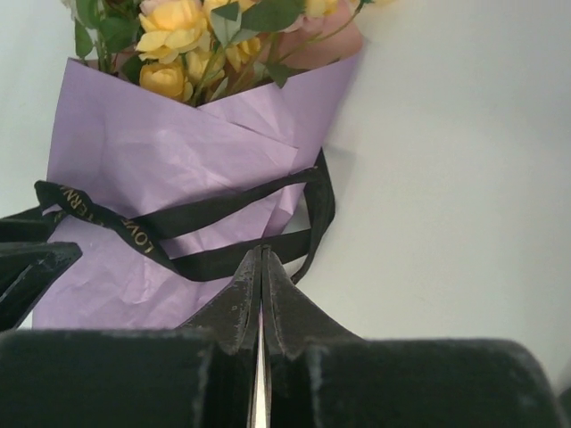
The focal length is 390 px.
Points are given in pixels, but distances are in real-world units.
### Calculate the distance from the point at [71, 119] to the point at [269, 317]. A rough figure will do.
33 centimetres

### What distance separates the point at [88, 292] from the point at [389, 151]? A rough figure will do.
28 centimetres

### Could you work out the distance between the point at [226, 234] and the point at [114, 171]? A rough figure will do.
11 centimetres

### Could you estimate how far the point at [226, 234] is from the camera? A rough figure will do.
31 centimetres

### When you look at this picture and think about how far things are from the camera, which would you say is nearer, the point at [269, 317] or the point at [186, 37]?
The point at [269, 317]

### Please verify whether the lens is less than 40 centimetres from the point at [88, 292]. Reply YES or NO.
YES

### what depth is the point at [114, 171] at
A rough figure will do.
32 centimetres

